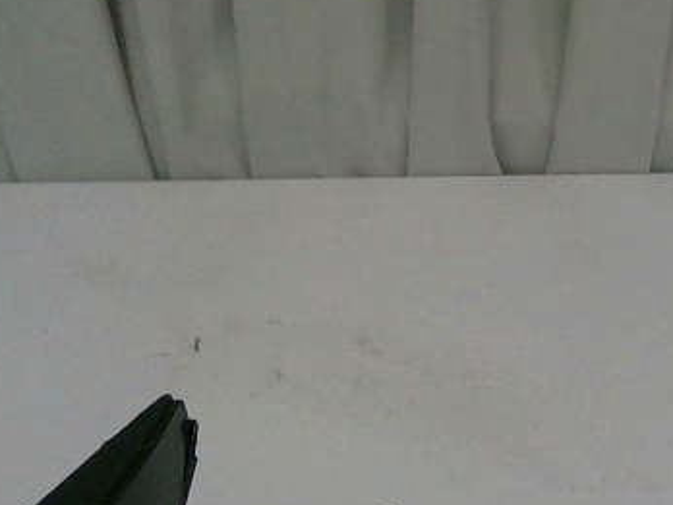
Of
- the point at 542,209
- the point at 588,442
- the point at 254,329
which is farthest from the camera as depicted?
the point at 542,209

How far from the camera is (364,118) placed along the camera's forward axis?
0.64 meters

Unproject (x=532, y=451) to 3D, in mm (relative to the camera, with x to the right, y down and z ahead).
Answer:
(112, 113, 433)

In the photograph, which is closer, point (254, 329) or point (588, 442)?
point (588, 442)

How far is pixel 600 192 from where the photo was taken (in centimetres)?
67.7

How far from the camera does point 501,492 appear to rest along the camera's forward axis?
411mm

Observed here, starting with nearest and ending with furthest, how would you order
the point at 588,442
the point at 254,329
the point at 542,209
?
the point at 588,442 < the point at 254,329 < the point at 542,209

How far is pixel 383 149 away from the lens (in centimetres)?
66.0

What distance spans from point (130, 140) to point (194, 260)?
5.07 inches

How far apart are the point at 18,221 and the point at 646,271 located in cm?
52.1

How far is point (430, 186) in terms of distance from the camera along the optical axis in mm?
701

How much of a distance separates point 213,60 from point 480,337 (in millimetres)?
307

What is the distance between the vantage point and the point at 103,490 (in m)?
0.09

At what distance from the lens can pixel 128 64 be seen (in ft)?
2.10

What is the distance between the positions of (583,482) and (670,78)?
1.194ft

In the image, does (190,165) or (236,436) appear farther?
(190,165)

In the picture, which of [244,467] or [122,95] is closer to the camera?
[244,467]

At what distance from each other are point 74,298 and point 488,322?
0.987 ft

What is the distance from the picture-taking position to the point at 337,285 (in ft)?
1.90

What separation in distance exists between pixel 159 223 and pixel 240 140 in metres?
0.10

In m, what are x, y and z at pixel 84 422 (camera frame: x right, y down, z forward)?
(-0.149, 0.101, 0.477)

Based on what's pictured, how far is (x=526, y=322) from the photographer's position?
20.83 inches

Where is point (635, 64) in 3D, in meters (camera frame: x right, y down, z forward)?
(0.239, -0.150, 0.591)
